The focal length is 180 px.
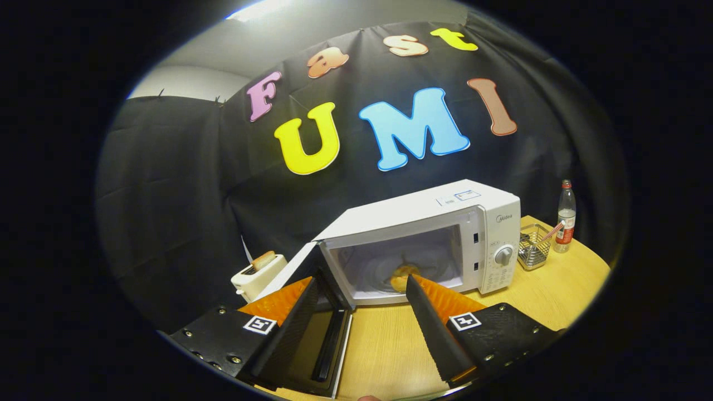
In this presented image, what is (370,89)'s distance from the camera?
576mm

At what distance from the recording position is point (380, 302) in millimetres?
353

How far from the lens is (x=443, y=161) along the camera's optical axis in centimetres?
57.9

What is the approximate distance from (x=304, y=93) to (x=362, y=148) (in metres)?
0.433

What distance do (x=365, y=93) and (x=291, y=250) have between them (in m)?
0.850

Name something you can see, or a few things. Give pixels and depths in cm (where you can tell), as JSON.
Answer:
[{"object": "red label", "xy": [565, 218]}, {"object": "small wire basket", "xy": [533, 247]}, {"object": "white toaster", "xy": [257, 275], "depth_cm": 41.9}, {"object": "white microwave", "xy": [445, 223], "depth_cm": 27.2}, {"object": "wooden table", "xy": [557, 295]}]

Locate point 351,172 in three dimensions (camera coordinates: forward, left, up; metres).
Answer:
(0.676, 0.037, 0.151)

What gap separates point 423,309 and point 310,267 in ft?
0.758

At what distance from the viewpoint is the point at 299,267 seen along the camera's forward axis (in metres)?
0.257

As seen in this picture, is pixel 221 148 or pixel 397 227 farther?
pixel 221 148

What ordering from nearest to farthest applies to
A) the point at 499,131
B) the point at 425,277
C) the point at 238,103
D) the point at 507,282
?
the point at 507,282, the point at 425,277, the point at 499,131, the point at 238,103

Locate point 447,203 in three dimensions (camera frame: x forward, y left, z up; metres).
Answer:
(0.316, -0.161, 0.010)

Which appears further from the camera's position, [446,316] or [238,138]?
[238,138]

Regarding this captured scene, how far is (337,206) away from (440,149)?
1.513 ft

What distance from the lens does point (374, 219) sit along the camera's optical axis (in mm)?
367

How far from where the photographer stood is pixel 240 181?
2.558 feet

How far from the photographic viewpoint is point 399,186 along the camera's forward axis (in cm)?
64.6

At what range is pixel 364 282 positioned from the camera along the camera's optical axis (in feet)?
1.422
